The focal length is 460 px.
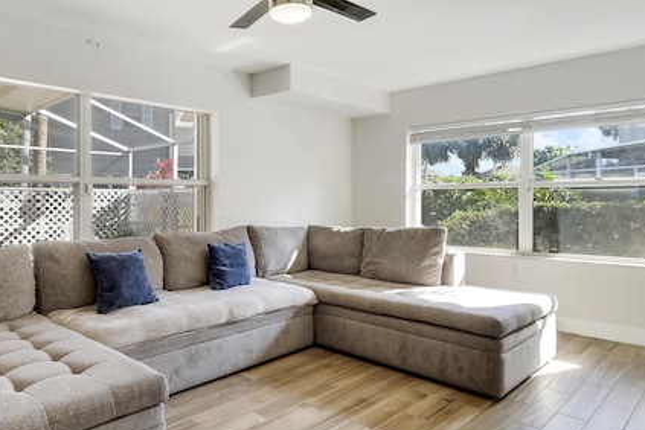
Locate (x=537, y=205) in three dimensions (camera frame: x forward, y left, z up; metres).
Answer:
(4.73, -2.04, 0.11)

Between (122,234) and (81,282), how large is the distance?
39.1 inches

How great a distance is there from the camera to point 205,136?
433 centimetres

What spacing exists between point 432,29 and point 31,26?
2903mm

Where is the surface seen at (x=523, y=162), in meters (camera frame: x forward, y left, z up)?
(4.75, -1.93, 0.52)

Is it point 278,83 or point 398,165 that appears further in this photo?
point 398,165

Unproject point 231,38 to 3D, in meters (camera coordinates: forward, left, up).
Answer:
(3.53, 0.73, 1.40)

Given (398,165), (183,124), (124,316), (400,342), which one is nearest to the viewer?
(124,316)

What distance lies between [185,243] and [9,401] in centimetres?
210

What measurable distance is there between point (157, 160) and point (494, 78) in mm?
3394

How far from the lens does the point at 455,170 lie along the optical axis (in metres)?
5.25

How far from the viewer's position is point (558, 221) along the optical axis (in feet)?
15.2

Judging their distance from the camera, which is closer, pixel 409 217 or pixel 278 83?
pixel 278 83

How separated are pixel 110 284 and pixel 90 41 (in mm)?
1927

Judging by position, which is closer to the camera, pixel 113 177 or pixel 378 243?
pixel 113 177

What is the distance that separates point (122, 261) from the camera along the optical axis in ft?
9.46

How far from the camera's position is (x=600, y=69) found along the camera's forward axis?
4.23m

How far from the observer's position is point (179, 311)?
2.77 meters

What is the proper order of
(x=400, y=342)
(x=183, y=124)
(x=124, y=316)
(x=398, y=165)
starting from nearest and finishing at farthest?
(x=124, y=316), (x=400, y=342), (x=183, y=124), (x=398, y=165)

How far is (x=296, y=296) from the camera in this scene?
3.57m

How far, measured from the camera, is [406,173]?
17.9 ft

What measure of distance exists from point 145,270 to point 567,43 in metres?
3.70

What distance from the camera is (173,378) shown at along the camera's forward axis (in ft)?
8.91
